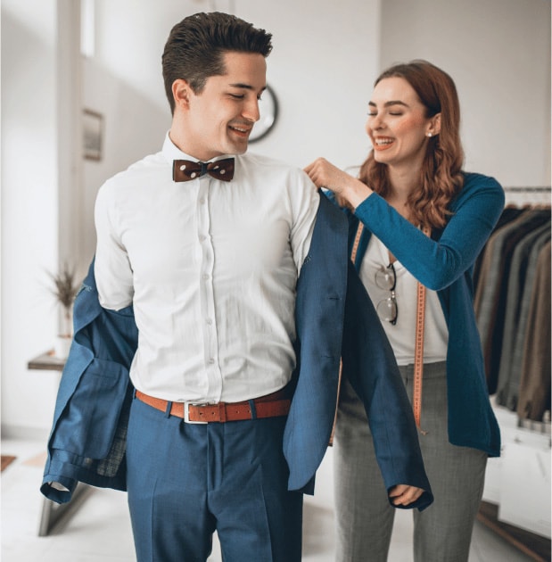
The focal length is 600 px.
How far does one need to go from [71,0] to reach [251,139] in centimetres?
144

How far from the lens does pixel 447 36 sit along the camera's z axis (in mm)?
4410

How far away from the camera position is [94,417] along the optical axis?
134 cm

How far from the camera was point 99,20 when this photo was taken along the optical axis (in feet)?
13.6

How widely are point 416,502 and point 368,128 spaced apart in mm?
942

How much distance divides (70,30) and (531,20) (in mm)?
3186

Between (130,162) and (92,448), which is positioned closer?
(92,448)

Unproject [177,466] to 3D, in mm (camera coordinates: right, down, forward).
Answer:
(-197, 373, 1207)

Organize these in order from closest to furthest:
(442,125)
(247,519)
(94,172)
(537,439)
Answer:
(247,519) → (442,125) → (537,439) → (94,172)

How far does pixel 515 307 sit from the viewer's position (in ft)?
9.55

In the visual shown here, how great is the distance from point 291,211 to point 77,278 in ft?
9.14

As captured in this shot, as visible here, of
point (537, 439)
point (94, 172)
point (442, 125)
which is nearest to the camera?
point (442, 125)

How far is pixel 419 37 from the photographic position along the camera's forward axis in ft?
14.5

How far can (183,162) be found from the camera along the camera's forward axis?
1228 mm

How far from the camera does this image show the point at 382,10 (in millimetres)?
4402

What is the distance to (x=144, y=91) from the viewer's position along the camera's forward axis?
170 inches

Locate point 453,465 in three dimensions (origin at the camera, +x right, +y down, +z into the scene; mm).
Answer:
(449, 466, 1521)

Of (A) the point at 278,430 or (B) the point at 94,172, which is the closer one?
(A) the point at 278,430

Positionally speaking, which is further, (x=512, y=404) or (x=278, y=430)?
(x=512, y=404)

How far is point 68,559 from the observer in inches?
96.8

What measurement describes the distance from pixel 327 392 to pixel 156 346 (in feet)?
1.20

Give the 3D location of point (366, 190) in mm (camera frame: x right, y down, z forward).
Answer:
(216, -217, 1438)

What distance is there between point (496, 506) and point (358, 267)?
5.76 feet
